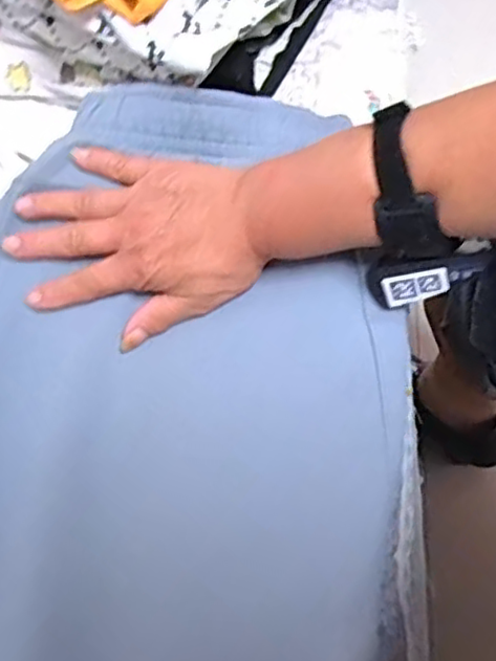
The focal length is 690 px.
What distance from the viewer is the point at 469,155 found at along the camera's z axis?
0.334 m

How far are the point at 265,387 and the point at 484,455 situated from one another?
0.389 m

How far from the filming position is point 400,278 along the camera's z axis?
406 millimetres

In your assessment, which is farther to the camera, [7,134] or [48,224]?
[7,134]

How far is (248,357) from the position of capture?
45.0cm

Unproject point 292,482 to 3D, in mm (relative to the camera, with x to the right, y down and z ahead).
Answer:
(28, 94, 435)

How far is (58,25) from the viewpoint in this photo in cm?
48.0

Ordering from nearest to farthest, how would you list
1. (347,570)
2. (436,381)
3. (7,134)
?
(347,570) < (7,134) < (436,381)

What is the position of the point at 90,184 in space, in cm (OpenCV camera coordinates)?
(-10.2, -9.6, 44.9)

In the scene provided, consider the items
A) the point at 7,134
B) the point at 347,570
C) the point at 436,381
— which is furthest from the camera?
the point at 436,381

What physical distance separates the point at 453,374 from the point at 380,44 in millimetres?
315

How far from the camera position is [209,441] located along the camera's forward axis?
1.443ft

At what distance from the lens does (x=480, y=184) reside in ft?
1.108

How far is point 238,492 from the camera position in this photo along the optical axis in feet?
1.418

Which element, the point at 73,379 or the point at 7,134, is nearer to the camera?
the point at 73,379

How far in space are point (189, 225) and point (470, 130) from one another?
0.178 meters

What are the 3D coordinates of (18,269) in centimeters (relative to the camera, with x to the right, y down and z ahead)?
(-14.9, -4.1, 45.6)

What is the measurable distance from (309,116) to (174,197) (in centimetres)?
11.4

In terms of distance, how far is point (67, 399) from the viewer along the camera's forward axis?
435mm

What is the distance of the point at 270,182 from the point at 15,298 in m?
0.185

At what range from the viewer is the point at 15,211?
18.02 inches

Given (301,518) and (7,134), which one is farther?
(7,134)

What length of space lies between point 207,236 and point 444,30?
2.808ft
